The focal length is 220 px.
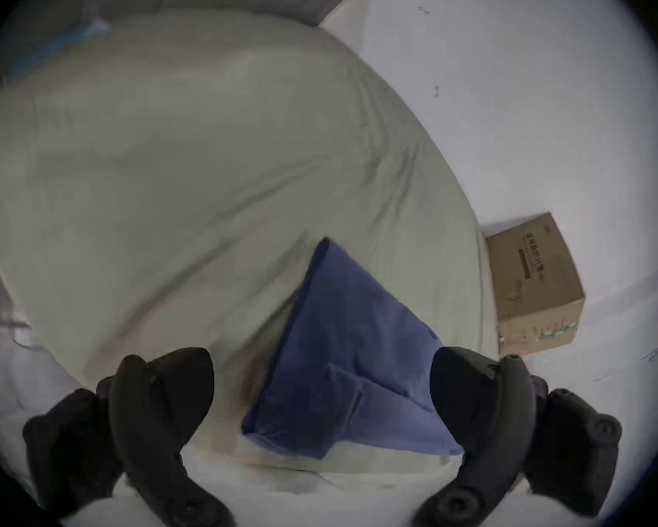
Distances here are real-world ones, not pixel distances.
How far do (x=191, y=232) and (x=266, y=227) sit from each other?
55mm

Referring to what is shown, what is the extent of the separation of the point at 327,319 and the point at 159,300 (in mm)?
116

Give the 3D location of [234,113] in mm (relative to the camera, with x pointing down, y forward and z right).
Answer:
(-143, 164, -90)

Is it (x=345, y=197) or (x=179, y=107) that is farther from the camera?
(x=345, y=197)

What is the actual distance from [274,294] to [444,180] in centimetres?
78.1

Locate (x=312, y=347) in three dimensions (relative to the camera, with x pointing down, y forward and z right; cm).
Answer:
(5.9, 14.7, -1.1)

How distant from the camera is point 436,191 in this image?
54.1 centimetres

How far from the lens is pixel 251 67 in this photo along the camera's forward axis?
20.0 centimetres

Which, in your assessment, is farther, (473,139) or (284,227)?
(473,139)

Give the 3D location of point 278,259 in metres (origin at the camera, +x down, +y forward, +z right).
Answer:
(-0.002, 0.155, -0.036)

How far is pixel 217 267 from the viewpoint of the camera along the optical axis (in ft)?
0.402

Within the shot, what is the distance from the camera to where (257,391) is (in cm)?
11.5

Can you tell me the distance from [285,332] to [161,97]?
22.2 centimetres

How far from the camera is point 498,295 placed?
920 millimetres

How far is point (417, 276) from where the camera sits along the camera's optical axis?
0.302 meters

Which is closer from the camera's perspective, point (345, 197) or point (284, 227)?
point (284, 227)

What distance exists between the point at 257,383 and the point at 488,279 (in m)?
1.080

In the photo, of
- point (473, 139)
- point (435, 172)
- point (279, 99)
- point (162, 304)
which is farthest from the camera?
point (473, 139)

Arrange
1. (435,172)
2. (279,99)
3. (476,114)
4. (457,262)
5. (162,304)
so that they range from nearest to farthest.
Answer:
(162,304), (279,99), (457,262), (435,172), (476,114)

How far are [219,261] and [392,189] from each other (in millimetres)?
289

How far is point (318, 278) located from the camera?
173 mm

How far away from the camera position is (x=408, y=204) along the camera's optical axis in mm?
355

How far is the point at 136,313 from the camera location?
0.272 feet
